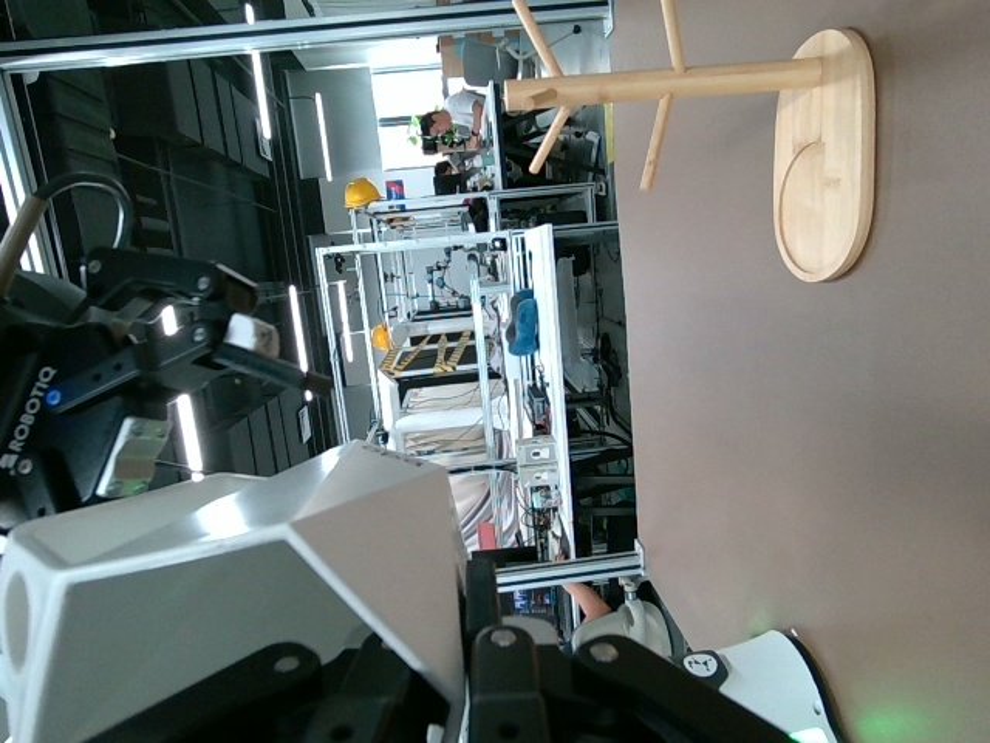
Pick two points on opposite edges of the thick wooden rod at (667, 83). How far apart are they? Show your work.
True size ≈ 28.8 cm
Edges: (504, 96), (820, 72)
Size in pixels = √((820 − 504)² + (96 − 72)²) = 317 px
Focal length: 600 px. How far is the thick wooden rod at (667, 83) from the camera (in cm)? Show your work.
Depth = focal length × true size ÷ size in pixels = 600 × 28.8 ÷ 317 = 54.5 cm
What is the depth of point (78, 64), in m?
1.155
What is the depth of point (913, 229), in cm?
46.7
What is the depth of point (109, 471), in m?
0.266
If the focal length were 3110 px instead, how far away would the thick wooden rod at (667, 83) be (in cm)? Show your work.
Depth = focal length × true size ÷ size in pixels = 3110 × 28.8 ÷ 317 = 282.5 cm
